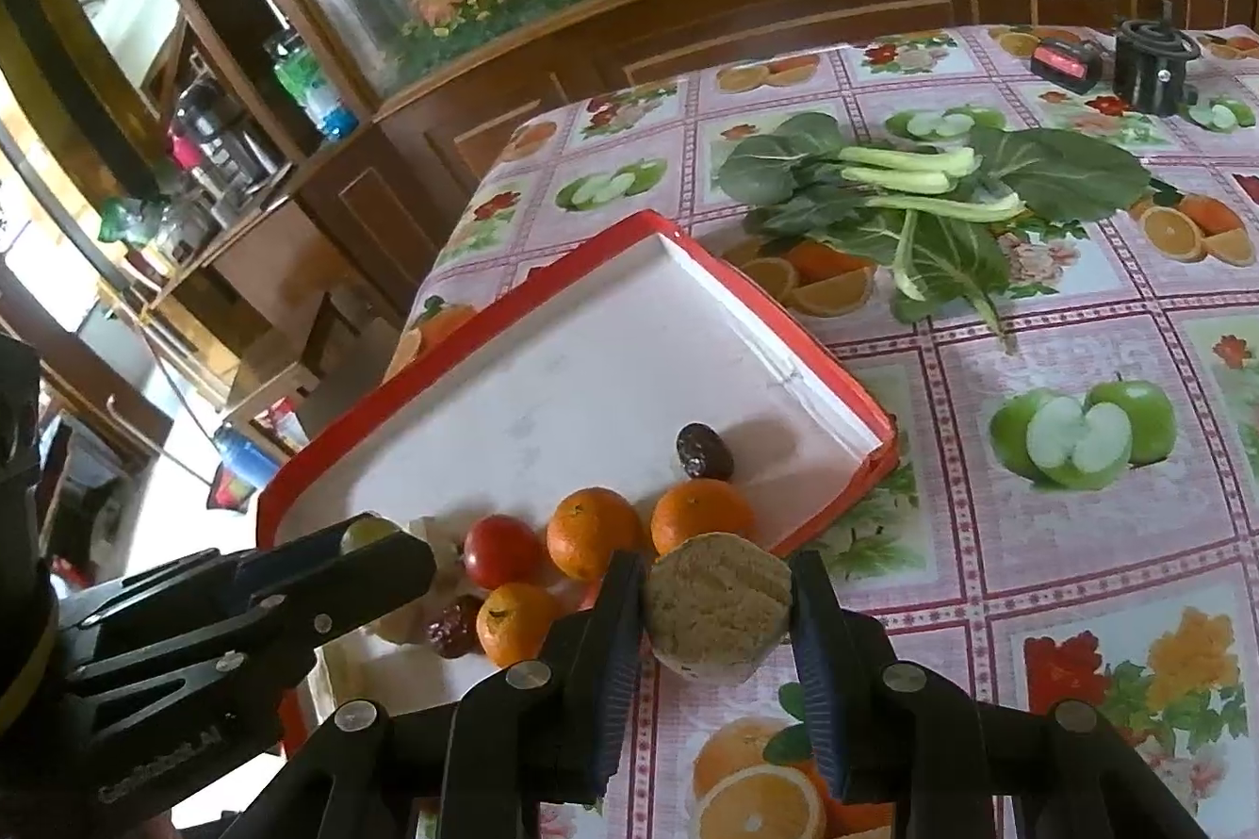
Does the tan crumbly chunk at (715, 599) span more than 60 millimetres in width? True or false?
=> False
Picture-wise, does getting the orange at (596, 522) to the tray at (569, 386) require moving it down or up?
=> Up
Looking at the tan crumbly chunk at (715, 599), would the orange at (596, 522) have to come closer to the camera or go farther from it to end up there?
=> Closer
